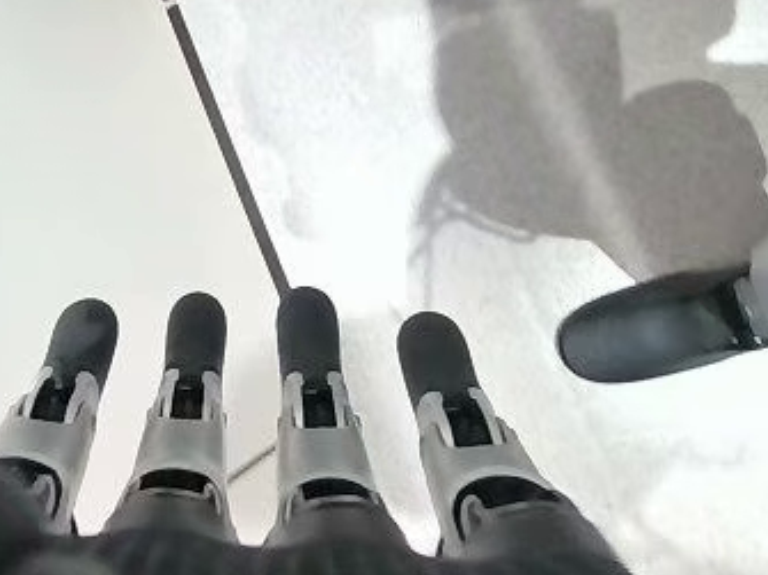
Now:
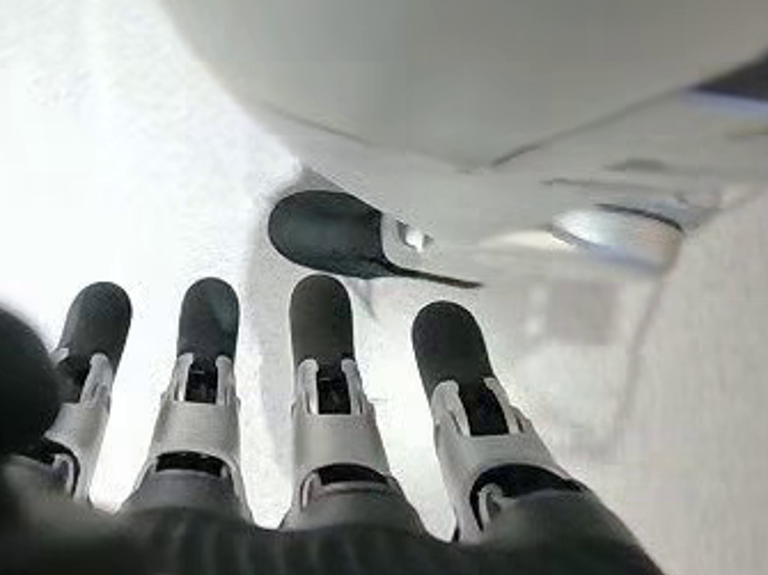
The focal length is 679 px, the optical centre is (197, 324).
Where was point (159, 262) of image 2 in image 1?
[532, 322]
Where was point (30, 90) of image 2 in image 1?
[324, 176]
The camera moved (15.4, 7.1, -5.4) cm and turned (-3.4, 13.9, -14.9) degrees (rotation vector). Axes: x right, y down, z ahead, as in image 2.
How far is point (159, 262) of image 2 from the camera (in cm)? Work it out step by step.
In image 1: (532, 322)
Lens distortion: small
Without the rotation = (532, 322) rotated by (3.4, -13.9, 14.9) degrees = (342, 343)
Shift in x = 342 - 159 = 183 px
Pixels from centre = 342 - 197 = 145 px
Depth = (focal length * move right - pixels from centre * move ahead) / shift = (679 * 15.4 - 145 * (-5.4)) / 183 = (10456.6 - (-783)) / 183 = 11239.6 / 183 = 61.4 cm
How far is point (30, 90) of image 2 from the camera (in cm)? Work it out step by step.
In image 1: (324, 176)
Lens distortion: small
Without the rotation = (324, 176) rotated by (3.4, -13.9, 14.9) degrees = (199, 154)
Shift in x = 199 - 30 = 169 px
Pixels from centre = 199 - 197 = 2 px
Depth = (focal length * move right - pixels from centre * move ahead) / shift = (679 * 15.4 - 2 * (-5.4)) / 169 = (10456.6 - (-10.8)) / 169 = 10467.4 / 169 = 61.9 cm
